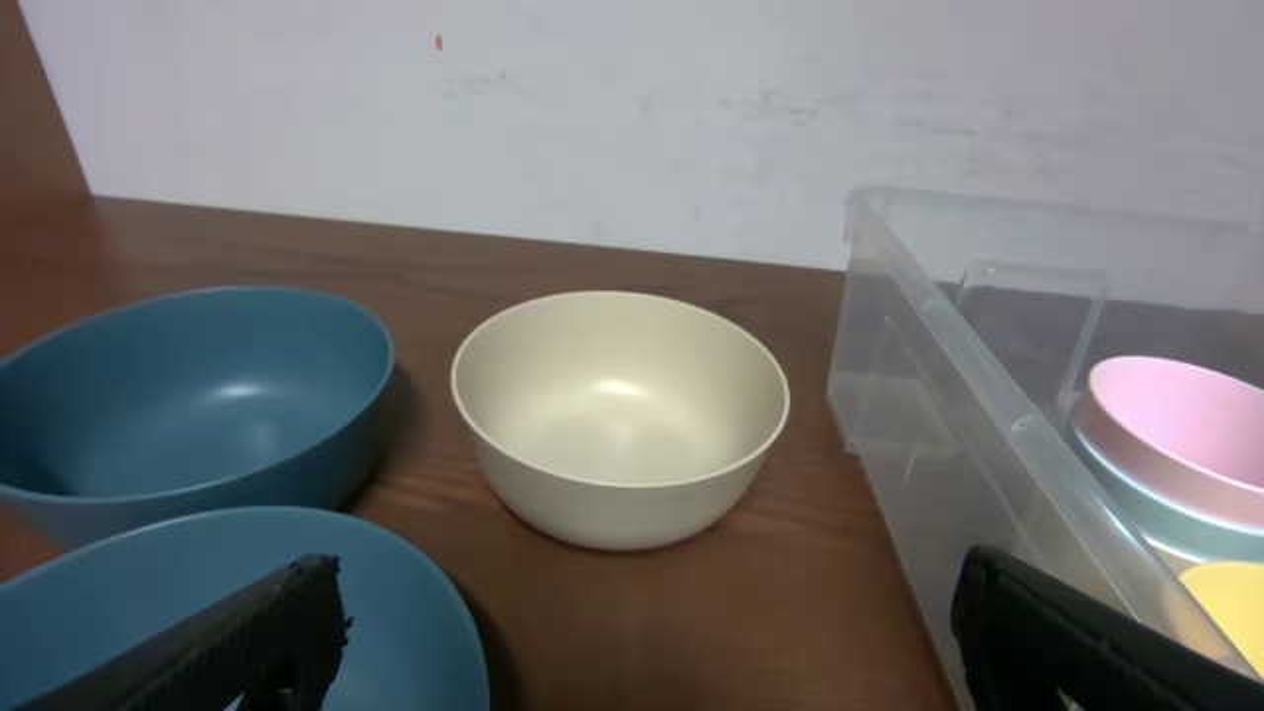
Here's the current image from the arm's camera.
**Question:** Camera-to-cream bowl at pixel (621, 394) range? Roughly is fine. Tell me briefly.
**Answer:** About 399mm from the camera.

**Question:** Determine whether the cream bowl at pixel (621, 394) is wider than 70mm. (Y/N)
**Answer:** Y

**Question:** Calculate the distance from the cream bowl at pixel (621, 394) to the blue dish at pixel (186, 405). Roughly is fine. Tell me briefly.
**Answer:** Approximately 247mm.

